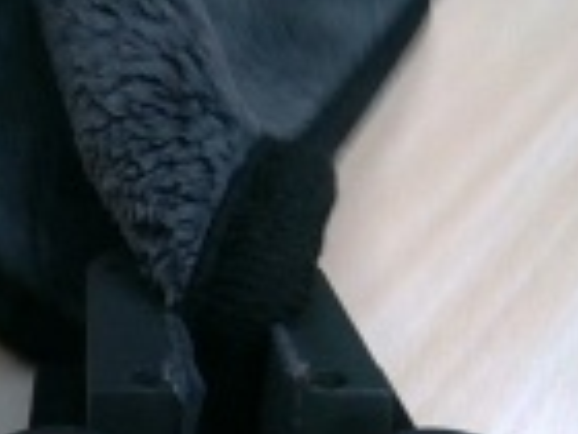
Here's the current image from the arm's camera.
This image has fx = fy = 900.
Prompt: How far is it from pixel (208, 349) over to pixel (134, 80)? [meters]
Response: 0.046 m

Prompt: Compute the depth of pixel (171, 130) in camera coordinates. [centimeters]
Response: 11.2 cm

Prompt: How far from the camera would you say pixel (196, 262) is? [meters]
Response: 0.095 m

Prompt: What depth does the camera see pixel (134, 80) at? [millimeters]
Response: 121 mm

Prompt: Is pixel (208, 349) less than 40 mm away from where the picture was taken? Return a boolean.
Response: false

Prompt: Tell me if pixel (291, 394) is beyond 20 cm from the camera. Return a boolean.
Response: false

